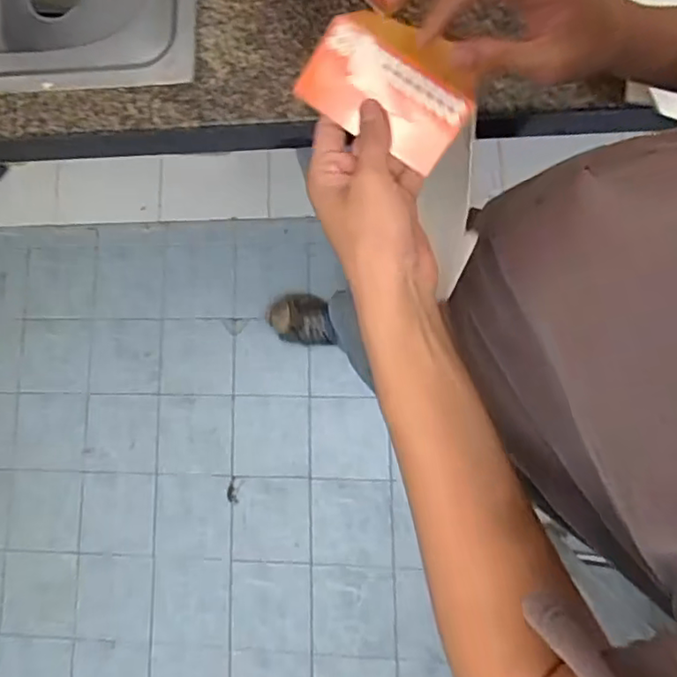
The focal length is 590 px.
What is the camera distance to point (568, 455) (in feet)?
1.258

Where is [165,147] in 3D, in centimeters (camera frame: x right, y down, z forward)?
(-25.2, -27.9, 79.8)

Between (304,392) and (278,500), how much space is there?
272 mm

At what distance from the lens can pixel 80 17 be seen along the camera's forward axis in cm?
86.8

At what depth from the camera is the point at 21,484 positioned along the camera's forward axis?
155.6cm

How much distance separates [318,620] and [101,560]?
1.832 feet

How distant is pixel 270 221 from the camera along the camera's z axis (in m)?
1.512

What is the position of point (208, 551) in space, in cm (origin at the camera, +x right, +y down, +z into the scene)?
(-33.3, 50.3, 156.1)

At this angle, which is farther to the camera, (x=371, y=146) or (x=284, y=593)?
(x=284, y=593)

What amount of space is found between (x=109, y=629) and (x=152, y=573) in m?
0.172

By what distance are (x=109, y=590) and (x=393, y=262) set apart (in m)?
1.510

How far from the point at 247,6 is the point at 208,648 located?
4.772ft

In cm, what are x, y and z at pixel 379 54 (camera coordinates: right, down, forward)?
(2.5, -18.6, 35.9)

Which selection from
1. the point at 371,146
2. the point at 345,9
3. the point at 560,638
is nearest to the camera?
the point at 560,638

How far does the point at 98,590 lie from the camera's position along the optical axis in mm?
1575

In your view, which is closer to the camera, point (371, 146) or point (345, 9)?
point (371, 146)

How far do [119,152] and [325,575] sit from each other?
1144mm

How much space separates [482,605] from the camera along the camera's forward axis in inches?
14.45

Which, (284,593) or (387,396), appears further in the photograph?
(284,593)

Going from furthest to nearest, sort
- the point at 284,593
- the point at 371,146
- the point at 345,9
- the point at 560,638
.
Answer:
1. the point at 284,593
2. the point at 345,9
3. the point at 371,146
4. the point at 560,638

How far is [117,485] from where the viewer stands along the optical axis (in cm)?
156.9

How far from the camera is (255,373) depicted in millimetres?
1567

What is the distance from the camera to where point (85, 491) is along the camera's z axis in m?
1.569
